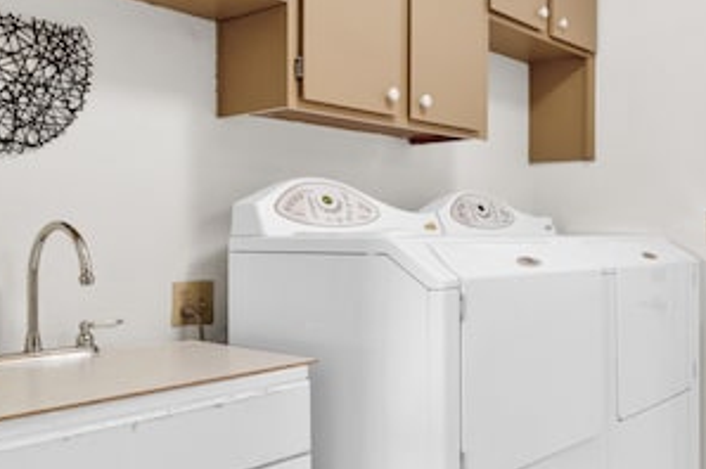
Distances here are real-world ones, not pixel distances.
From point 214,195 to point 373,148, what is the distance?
64 cm

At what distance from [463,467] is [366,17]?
1.23 meters

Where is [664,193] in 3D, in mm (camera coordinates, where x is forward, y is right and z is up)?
(2697, 1223, 163)

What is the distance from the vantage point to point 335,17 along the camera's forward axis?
6.45 ft

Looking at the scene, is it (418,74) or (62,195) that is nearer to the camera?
(62,195)

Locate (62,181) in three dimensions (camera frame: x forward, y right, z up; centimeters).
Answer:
(184, -67, 12)

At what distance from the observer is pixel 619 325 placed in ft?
6.66

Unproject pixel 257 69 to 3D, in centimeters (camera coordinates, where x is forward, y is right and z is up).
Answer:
(199, -24, 43)

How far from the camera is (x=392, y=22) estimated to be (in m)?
2.10

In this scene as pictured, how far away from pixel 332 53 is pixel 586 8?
1.42 meters

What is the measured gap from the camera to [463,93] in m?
2.32

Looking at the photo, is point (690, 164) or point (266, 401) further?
point (690, 164)

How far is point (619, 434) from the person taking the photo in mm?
2013

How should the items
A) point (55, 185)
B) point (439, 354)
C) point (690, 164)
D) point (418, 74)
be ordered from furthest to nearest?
point (690, 164) > point (418, 74) > point (55, 185) > point (439, 354)

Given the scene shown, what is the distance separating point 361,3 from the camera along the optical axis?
2.02m

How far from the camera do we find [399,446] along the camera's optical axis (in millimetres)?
1534

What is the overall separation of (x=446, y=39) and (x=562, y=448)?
1281mm

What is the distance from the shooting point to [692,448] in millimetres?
2450

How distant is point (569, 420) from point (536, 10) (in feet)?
5.04

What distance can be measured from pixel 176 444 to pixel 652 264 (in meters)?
1.57

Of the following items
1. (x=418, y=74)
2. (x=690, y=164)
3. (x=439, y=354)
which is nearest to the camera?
(x=439, y=354)

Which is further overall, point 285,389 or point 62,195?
point 62,195

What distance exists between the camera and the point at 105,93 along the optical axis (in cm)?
192
